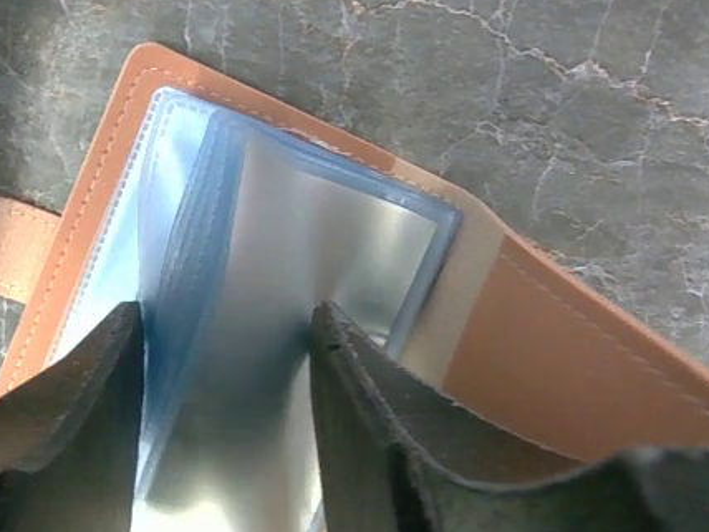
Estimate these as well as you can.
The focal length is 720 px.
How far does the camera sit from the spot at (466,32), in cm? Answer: It's about 15.0 cm away.
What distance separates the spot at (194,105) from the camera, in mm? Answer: I'd say 140 mm.
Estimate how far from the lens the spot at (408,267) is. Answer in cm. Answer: Its depth is about 15.2 cm.
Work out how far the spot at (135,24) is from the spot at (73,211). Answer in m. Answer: About 0.041 m, straight-line.
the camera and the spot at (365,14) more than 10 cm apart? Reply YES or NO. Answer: YES
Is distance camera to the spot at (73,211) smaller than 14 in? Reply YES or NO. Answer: YES
